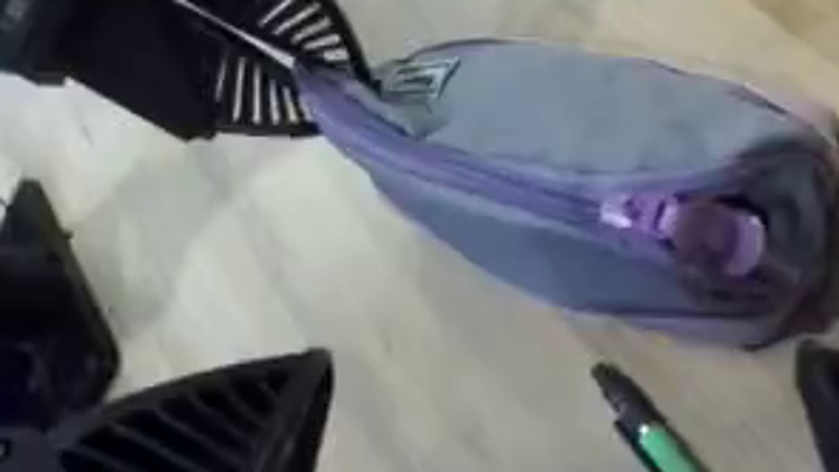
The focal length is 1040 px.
[request] What depth does the camera see the green pen at (cm)? Answer in JSON.
[reply] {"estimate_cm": 36.9}
[request] What depth does the camera see the bag at (cm)? Answer in JSON.
[reply] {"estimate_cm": 28.6}
[request] 10 cm of clearance, enough for the bag? Answer in JSON.
[reply] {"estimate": true}
[request] how far the bag @ (x=627, y=183) from the green pen @ (x=644, y=427)
[cm] Answer in JSON.
[reply] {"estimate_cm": 11.5}
[request] Length of the bag (longest side) (cm)? Answer in JSON.
[reply] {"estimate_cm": 18.6}
